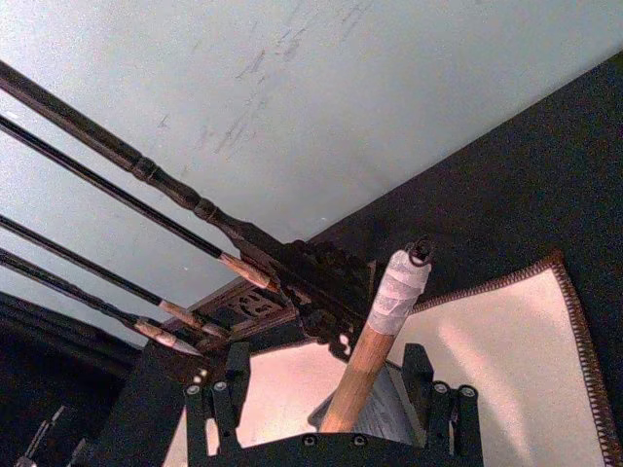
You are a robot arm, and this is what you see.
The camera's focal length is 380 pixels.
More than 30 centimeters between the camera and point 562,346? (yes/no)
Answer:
no
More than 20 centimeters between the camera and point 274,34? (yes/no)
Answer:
yes
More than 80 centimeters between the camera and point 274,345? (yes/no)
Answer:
no
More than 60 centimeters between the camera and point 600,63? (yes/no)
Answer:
no
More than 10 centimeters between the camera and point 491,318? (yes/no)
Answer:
yes
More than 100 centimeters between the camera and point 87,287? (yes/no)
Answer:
no
